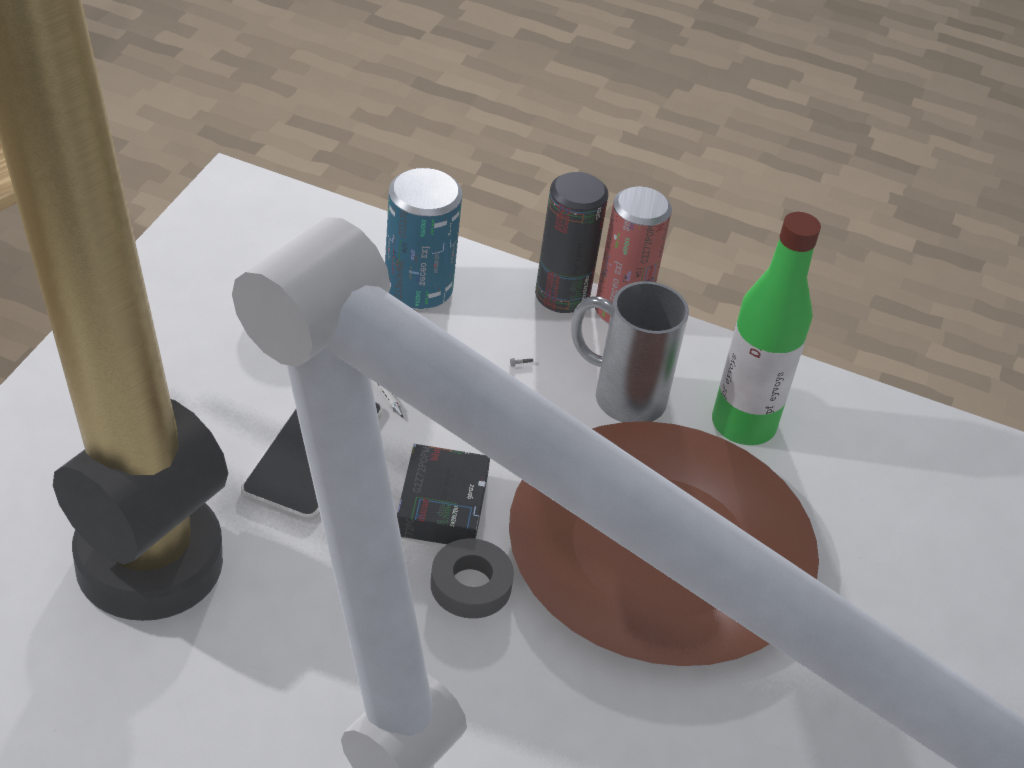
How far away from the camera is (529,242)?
299.1 cm

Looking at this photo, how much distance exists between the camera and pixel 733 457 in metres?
1.402

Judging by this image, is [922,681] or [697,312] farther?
[697,312]

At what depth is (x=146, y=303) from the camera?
110.1cm

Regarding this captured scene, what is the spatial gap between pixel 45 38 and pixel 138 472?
1.123ft

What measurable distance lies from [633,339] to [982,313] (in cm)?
178.2

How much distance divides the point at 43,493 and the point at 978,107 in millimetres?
2627

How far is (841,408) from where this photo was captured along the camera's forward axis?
1479 mm

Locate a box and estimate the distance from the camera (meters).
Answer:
(442, 494), 1.325 meters

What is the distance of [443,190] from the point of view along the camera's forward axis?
4.756 feet

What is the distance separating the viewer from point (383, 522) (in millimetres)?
867

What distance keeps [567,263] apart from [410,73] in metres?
1.941

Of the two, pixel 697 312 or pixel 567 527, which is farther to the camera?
pixel 697 312

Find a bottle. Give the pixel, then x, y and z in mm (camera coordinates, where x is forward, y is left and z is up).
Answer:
(768, 339), at (1343, -213, 37)

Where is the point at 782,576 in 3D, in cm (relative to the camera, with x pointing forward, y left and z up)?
(80.1, -13.4, -9.6)

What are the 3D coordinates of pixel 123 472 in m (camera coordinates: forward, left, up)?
(1.155, 0.278, -0.063)

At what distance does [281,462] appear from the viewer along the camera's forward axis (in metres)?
1.356

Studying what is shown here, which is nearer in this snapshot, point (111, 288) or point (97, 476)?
point (111, 288)

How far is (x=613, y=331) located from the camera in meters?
1.385
